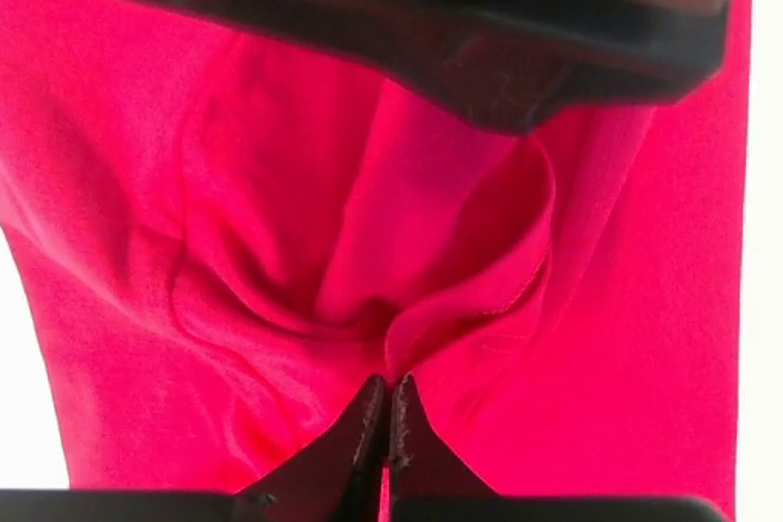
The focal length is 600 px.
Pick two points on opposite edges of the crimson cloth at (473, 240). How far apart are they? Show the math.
Real size ≈ 21.9 cm
Edges: (0, 221), (739, 252)
Size in pixels = √((739 - 0)² + (252 - 221)²) = 740 px
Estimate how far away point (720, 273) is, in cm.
16.6
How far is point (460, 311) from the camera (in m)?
0.154
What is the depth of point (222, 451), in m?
0.199
